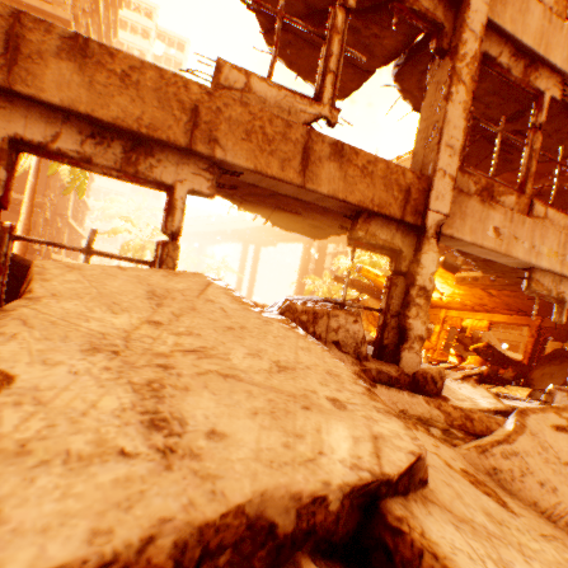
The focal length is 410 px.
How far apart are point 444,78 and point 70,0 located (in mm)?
26615

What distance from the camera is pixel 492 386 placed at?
10.1 m

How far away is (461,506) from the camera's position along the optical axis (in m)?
2.30

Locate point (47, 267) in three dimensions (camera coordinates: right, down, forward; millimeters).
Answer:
(-1596, -86, 3039)

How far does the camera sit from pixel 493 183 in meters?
5.99

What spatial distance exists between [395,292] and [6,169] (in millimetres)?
4301

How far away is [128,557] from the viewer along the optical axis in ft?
3.78

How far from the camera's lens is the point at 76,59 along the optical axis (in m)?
4.11

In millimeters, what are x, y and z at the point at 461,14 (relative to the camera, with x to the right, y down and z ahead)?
(2373, -3503, 5550)

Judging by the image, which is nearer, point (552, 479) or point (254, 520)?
point (254, 520)

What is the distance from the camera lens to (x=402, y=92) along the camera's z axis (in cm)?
800

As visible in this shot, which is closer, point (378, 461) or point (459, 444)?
point (378, 461)

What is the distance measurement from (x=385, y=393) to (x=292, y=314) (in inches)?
57.6

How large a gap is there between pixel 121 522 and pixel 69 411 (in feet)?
1.93

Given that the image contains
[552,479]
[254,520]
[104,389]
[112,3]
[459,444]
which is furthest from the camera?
[112,3]

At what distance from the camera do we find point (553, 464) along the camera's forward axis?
347cm

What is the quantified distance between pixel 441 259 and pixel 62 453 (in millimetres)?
12809

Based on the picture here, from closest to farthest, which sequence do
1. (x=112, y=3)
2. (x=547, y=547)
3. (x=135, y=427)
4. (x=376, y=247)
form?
(x=135, y=427)
(x=547, y=547)
(x=376, y=247)
(x=112, y=3)

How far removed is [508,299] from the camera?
13.0m

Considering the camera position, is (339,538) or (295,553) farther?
(339,538)

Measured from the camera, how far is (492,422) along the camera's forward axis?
479 centimetres

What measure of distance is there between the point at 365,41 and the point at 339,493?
7605mm

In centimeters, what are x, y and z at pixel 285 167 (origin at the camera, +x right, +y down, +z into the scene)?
(5, -127, 476)
